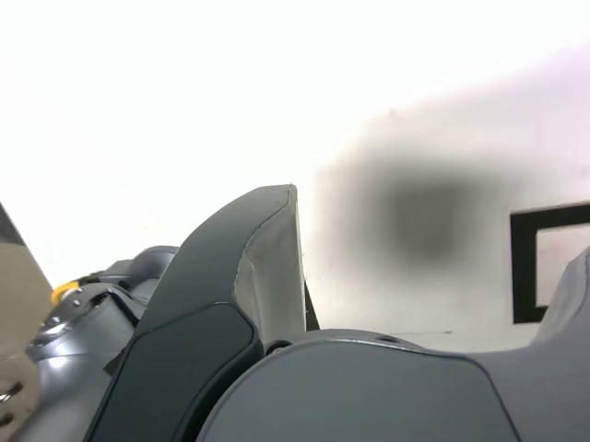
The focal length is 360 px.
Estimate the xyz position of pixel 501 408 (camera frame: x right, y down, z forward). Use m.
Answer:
(0.029, 0.026, 0.050)

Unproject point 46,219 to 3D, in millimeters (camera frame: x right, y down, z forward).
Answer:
(-249, -2, 361)

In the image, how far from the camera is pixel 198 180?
12.07 inches

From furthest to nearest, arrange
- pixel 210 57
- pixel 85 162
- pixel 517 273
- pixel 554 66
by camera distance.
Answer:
1. pixel 85 162
2. pixel 517 273
3. pixel 210 57
4. pixel 554 66

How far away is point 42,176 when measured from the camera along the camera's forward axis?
33.8 centimetres

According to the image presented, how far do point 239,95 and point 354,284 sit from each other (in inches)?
7.27

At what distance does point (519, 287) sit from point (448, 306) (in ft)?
0.19

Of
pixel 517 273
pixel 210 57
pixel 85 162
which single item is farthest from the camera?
pixel 85 162

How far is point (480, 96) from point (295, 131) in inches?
5.04

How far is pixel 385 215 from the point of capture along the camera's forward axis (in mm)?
286

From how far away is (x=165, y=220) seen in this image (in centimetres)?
33.2

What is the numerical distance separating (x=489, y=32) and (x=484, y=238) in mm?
145

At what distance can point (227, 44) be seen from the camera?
25.4 centimetres

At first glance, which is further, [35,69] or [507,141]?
[35,69]

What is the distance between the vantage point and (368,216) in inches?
11.38

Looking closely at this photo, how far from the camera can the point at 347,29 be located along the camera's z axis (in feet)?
0.77

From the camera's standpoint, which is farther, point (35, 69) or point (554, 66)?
point (35, 69)

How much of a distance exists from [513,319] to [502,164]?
140 millimetres

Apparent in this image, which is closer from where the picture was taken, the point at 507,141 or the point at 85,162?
the point at 507,141

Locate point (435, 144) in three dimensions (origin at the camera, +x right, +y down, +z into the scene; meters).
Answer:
(0.102, -0.055, 0.255)

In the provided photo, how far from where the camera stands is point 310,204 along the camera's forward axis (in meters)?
0.29

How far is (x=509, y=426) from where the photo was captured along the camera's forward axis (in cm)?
4.8

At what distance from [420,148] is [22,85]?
32.9 centimetres
